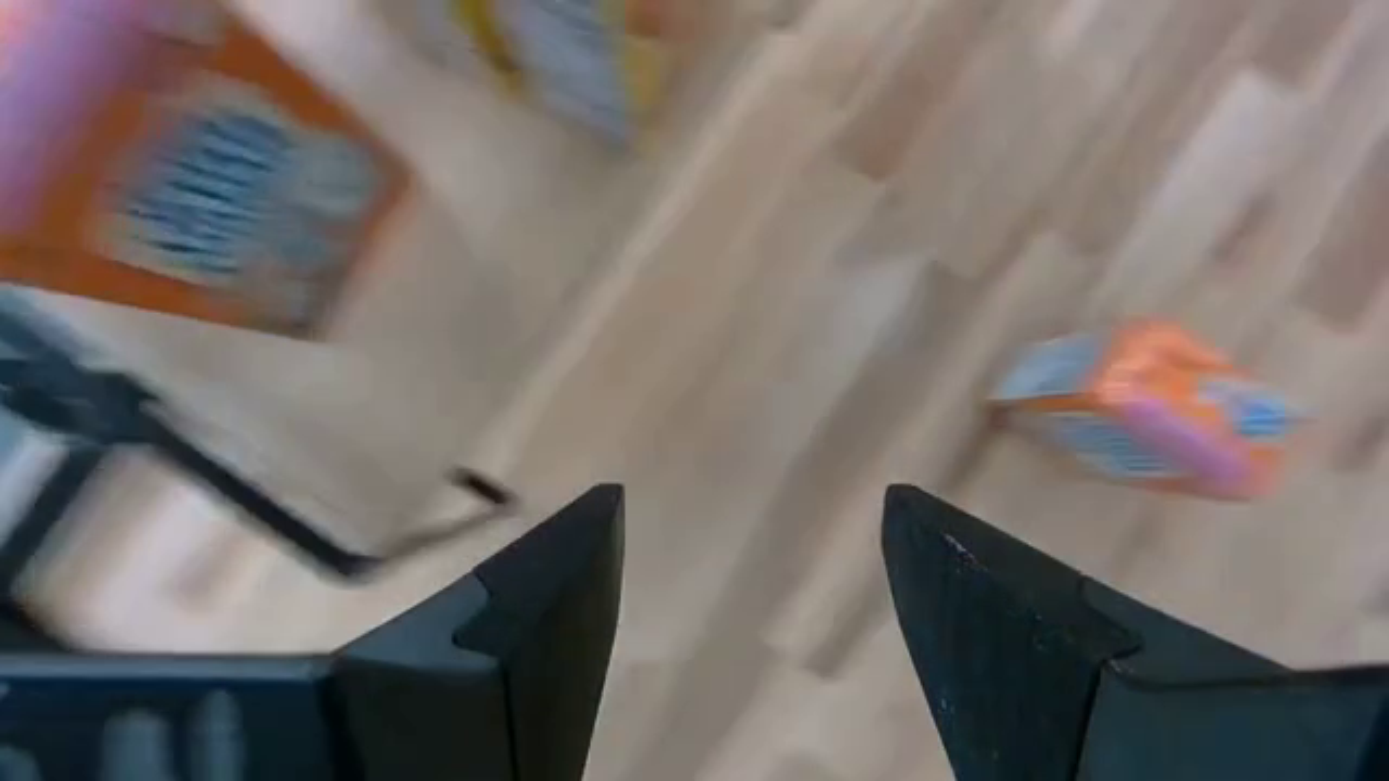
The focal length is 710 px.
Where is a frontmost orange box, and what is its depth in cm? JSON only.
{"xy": [1131, 393], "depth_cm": 27.3}
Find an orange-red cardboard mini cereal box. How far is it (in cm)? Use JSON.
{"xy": [205, 185], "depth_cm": 17.0}
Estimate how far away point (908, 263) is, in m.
0.401
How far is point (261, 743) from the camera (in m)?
0.036
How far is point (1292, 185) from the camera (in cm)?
39.9
